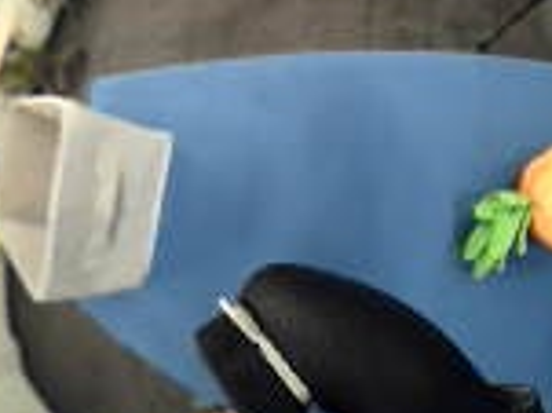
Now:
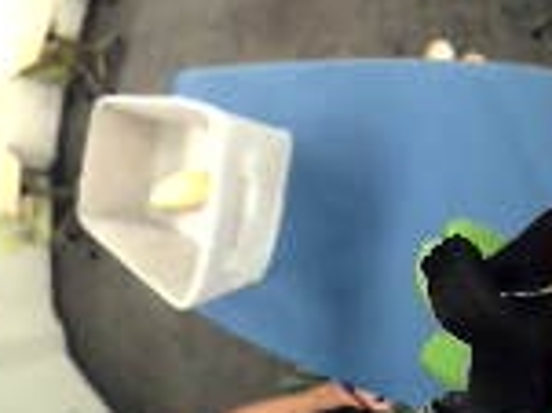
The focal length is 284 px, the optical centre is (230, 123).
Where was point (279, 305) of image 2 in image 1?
[159, 311]
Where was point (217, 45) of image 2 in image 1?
[170, 61]
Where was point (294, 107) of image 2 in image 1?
[184, 110]
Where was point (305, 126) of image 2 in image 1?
[193, 128]
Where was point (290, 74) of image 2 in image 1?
[183, 77]
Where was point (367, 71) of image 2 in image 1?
[252, 70]
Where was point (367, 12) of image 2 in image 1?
[313, 29]
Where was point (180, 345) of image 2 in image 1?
[124, 370]
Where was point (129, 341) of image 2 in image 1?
[79, 360]
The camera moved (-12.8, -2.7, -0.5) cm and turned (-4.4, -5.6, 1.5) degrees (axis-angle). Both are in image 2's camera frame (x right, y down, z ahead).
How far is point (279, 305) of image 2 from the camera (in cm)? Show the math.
In image 1: (159, 311)
Lens distortion: too large to triangulate
Depth by eye: about 37.7 cm
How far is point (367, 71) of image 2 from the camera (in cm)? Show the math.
In image 1: (252, 70)
Lens distortion: too large to triangulate
Depth by eye: about 36.9 cm
